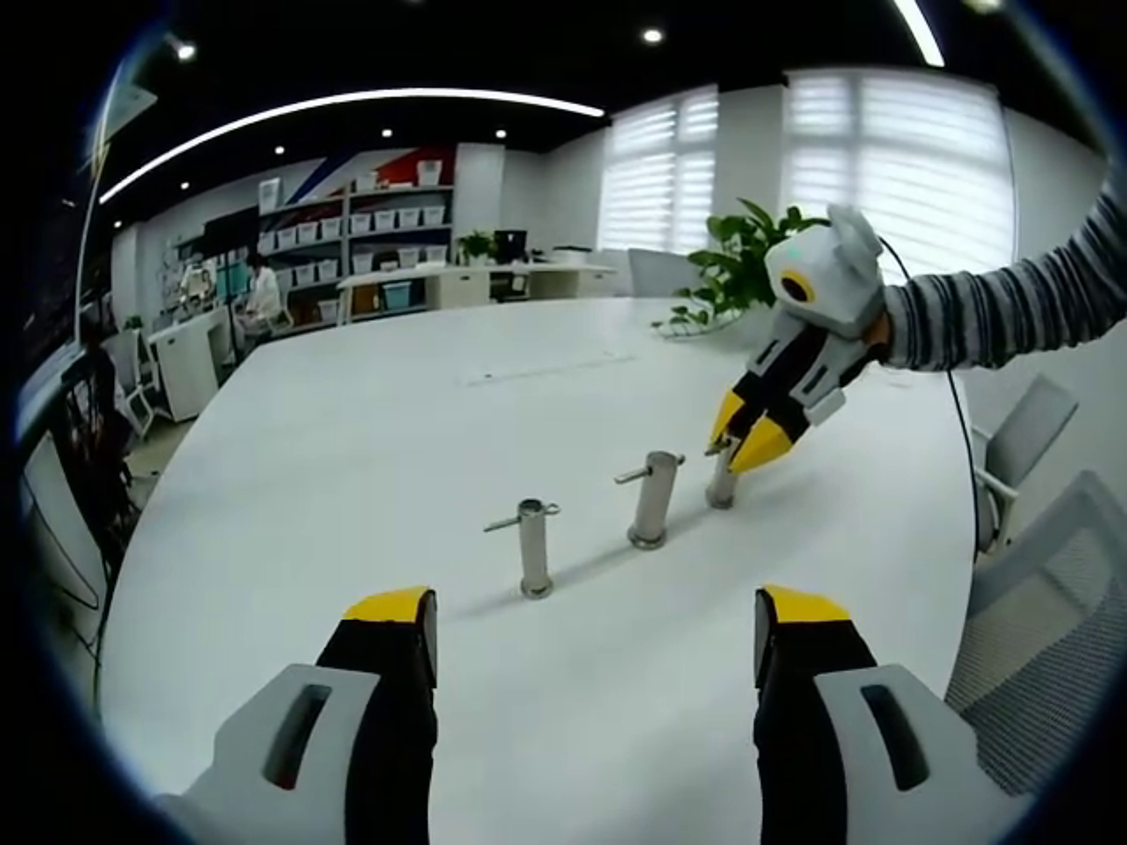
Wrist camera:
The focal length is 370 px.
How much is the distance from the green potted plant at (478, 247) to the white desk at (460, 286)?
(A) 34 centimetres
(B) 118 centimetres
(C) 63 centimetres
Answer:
C
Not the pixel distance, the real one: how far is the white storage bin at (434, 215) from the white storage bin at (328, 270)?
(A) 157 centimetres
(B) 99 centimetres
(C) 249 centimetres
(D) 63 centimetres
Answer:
A
